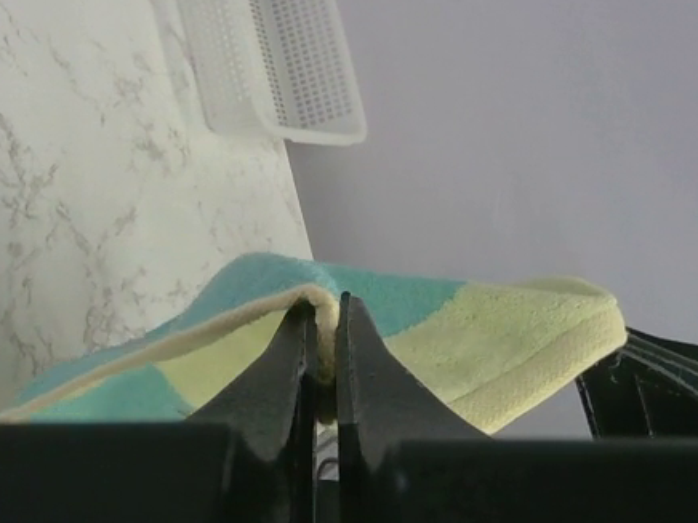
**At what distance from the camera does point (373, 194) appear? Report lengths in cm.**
about 91.4 cm

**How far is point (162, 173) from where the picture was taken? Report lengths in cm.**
about 68.7 cm

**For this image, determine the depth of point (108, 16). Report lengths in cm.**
about 66.5 cm

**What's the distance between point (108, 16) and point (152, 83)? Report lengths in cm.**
about 8.4 cm

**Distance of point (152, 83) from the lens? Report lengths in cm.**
about 70.1 cm

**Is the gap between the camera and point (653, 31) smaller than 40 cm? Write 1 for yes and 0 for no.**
0

